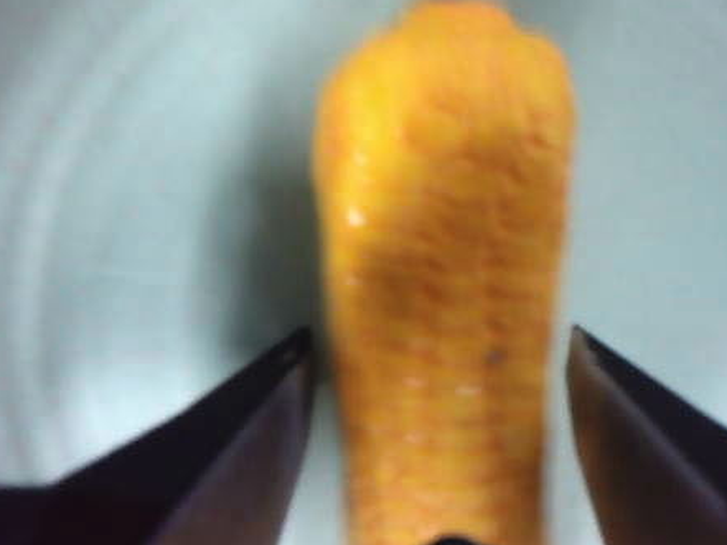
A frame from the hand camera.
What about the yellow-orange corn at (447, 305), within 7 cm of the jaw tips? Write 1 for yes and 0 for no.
1

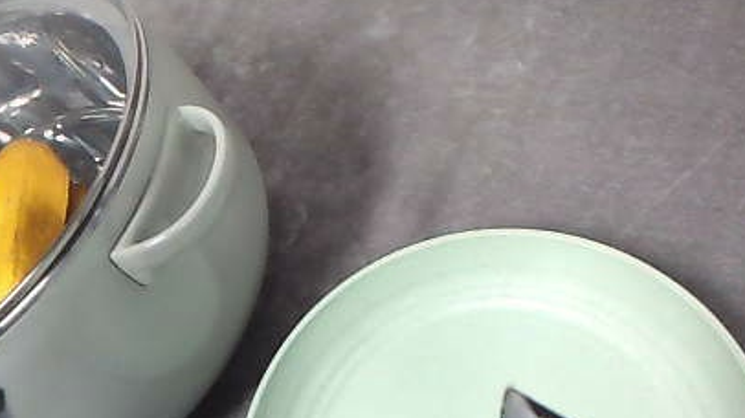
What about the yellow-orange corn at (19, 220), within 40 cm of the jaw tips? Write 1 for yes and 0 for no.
1

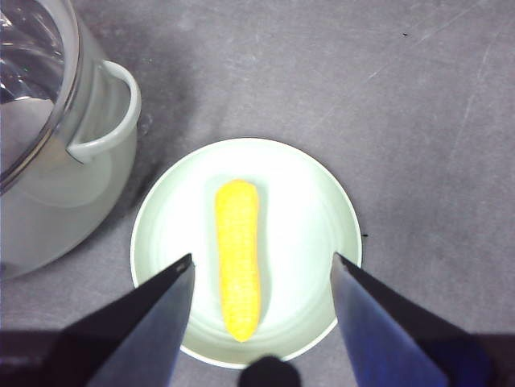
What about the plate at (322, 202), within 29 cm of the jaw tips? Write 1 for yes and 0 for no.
1

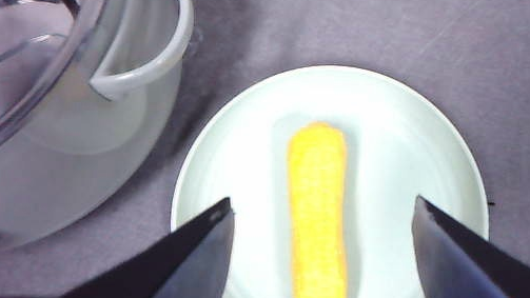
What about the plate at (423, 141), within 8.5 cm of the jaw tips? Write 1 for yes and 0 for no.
0

